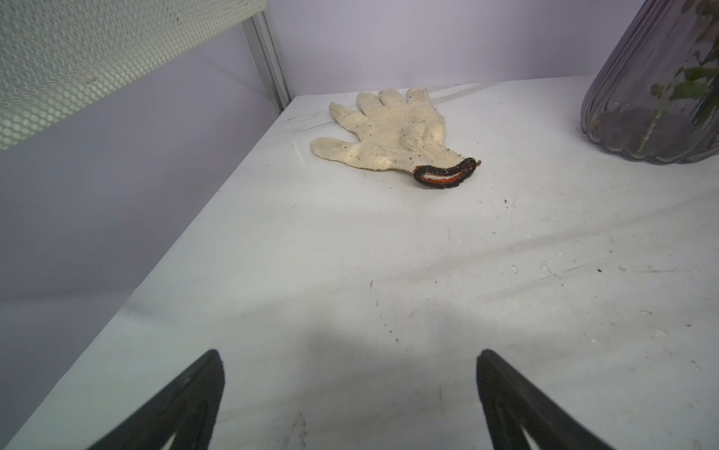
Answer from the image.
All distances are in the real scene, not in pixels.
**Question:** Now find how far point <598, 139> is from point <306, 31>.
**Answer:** 15.3 inches

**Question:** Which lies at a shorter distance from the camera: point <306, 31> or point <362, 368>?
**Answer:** point <362, 368>

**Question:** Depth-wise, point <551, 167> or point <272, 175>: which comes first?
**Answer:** point <551, 167>

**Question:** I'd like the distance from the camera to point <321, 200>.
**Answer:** 9.7 inches

